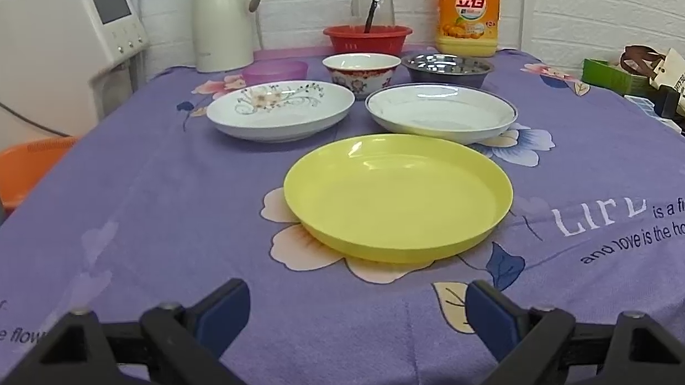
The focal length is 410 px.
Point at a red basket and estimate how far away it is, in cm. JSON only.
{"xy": [349, 39], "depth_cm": 75.8}
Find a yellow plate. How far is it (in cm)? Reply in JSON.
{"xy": [386, 199], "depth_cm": 33.2}
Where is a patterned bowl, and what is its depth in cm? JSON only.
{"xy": [364, 74], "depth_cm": 52.9}
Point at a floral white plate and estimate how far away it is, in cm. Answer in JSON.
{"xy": [459, 114], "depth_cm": 49.2}
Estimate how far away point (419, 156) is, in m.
0.390
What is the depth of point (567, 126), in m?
0.483
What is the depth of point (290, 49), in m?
0.906
